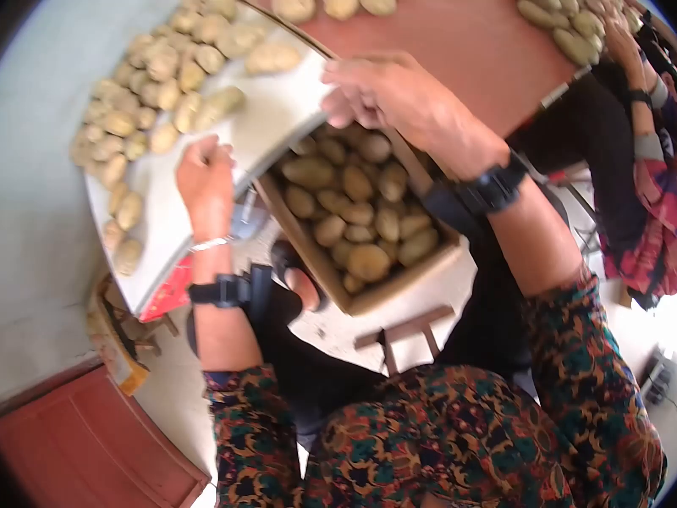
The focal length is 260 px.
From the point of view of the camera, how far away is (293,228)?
1.706 feet

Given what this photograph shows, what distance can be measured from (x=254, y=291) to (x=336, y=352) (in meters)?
0.541

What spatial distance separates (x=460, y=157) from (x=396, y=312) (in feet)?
1.944

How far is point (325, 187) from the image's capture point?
53.5 cm

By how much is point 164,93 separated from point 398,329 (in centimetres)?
82.0

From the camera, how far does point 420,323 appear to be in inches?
28.11

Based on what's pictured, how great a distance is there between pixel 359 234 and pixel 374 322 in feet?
1.015

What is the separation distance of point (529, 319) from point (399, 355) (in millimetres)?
543

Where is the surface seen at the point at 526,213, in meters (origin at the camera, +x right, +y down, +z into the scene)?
(0.158, -0.034, 0.174)

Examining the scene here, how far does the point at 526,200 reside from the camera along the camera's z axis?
0.170 metres

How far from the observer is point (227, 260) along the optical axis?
26.0 centimetres

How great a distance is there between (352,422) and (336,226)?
0.397m

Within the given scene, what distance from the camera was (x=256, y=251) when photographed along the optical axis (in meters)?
0.756

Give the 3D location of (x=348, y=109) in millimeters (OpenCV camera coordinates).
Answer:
(9, -141, 225)

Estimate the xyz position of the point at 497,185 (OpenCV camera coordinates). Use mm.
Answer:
(127, -55, 175)

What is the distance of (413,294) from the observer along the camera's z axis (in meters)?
0.704

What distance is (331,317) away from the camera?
0.750m

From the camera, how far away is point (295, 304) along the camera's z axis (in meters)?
0.555
